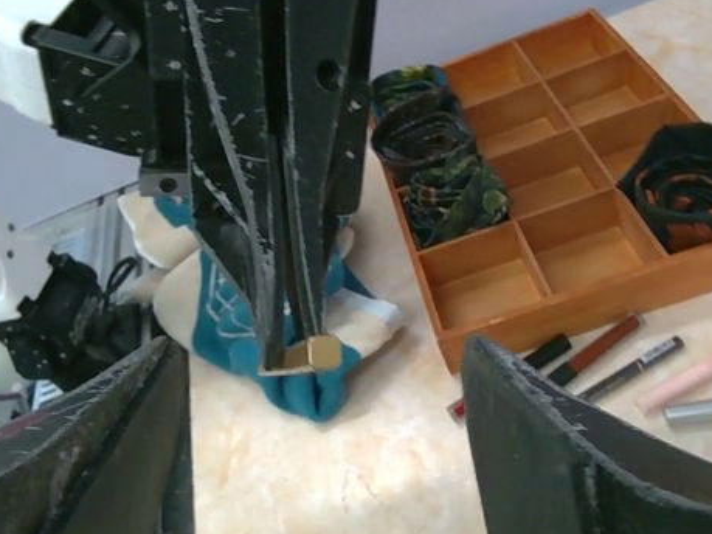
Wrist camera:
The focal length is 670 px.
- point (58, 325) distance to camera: 52.7 cm
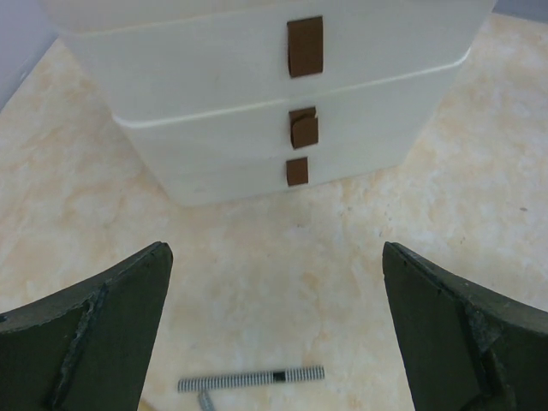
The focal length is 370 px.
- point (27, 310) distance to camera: 8.4 cm
